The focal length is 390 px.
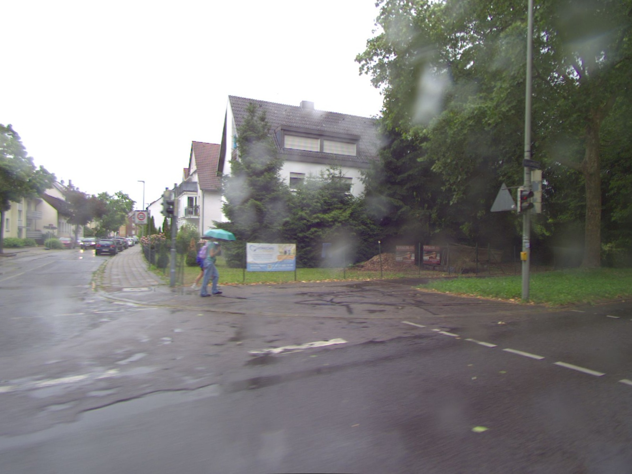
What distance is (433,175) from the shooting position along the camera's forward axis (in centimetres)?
2799

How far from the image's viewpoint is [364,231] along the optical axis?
971 inches

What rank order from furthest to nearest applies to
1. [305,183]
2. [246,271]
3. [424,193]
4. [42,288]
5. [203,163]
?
[203,163]
[424,193]
[305,183]
[246,271]
[42,288]

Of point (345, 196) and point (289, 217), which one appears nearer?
point (289, 217)

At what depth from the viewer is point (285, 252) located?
15074 mm

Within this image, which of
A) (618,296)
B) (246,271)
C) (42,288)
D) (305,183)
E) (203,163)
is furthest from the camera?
(203,163)

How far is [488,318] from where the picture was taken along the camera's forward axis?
24.3 ft

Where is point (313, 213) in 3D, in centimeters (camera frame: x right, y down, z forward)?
(-12, -134, 2312)

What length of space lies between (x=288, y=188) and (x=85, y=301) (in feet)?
62.1

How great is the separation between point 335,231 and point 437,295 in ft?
43.8

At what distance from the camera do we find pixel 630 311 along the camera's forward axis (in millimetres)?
8158

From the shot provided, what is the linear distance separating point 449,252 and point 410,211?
3.33m

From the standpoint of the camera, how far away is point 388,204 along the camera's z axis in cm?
2471

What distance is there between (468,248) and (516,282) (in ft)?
44.8

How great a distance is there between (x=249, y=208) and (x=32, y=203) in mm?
54214

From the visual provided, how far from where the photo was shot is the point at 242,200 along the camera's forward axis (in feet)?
73.7

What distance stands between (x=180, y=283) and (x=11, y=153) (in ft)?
93.9

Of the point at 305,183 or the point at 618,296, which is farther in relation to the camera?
the point at 305,183

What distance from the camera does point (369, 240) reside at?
25.0 m

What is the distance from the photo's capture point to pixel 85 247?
53.4m

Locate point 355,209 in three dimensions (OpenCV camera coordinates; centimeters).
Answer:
(253, -164, 2459)

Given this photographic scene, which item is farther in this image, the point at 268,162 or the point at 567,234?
the point at 567,234

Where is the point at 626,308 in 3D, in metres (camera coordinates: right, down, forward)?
(6.80, 1.50, 8.48)
